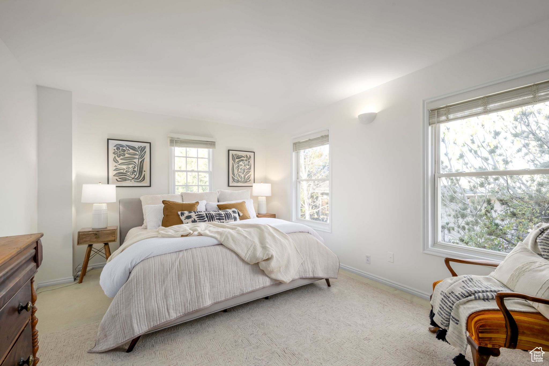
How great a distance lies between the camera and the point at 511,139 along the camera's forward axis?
87.1 inches

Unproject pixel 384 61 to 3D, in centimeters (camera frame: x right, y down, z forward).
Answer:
(110, -122, 254)

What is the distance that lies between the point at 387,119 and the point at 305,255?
1884 mm

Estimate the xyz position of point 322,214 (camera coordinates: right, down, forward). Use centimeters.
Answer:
(79, 51, 412)

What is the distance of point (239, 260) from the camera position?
7.69 feet

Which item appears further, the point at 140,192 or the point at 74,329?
the point at 140,192

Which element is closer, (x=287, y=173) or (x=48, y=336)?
(x=48, y=336)

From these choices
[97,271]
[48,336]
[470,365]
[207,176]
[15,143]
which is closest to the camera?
[470,365]

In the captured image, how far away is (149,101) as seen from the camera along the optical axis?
3670 mm

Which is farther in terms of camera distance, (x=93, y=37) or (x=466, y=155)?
(x=466, y=155)

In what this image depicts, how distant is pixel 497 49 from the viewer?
7.22ft

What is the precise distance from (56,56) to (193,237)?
2.15 meters

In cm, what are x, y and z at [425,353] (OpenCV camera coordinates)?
(108, 122, 181)

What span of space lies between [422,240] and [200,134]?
3.78 metres

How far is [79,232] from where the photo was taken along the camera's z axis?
3.18 metres

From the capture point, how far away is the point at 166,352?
72.7 inches

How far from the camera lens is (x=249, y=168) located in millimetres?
5102

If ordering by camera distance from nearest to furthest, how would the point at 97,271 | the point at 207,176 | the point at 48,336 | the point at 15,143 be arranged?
1. the point at 48,336
2. the point at 15,143
3. the point at 97,271
4. the point at 207,176

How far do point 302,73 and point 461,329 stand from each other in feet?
8.50

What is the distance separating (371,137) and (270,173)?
2.38 m

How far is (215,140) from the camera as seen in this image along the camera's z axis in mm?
4691

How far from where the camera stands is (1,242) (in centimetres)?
99

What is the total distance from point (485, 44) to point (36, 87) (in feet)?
15.7
